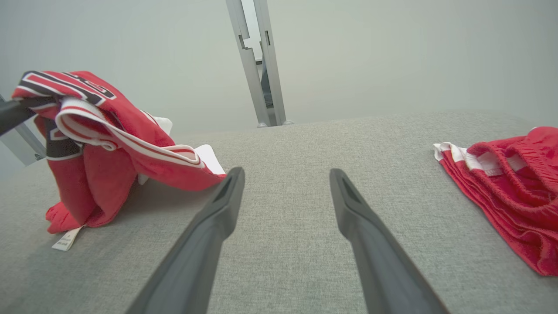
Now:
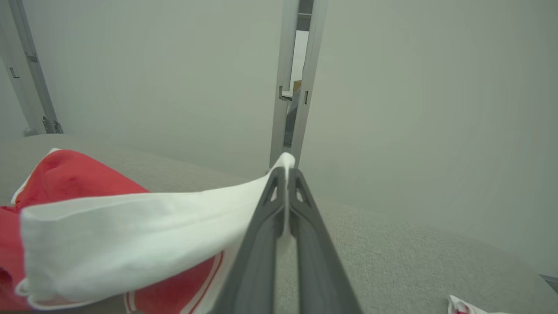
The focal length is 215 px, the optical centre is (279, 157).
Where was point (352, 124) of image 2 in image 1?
[320, 50]
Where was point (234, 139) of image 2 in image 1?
[217, 108]
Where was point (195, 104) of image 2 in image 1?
[168, 86]
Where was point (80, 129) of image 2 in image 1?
hidden
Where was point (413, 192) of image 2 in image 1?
[397, 97]
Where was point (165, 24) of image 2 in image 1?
[107, 15]
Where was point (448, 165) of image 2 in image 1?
[422, 59]
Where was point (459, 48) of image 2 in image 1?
out of view
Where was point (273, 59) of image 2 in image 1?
[223, 12]
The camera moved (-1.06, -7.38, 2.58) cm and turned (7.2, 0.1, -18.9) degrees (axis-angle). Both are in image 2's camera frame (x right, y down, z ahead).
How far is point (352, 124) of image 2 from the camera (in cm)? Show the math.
Match in image 1: (320, 50)
Lens distortion: small
Corrected for the turn = (320, 50) rotated by (-7.2, -0.1, 18.9) degrees = (344, 99)
Disparity in y = 99 - 124 = -25 px
Pixels from centre = 99 - 157 = -58 px
Depth = (focal length * move down - pixels from centre * move ahead) / disparity = (215 * (-7.38) - (-58) * 2.58) / (-25) = (-1586.7 - (-149.64)) / (-25) = -1437.06 / (-25) = 57.5 cm
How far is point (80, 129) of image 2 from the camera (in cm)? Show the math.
Match in image 1: hidden, so can't triangulate
Estimated depth ≈ 85.8 cm
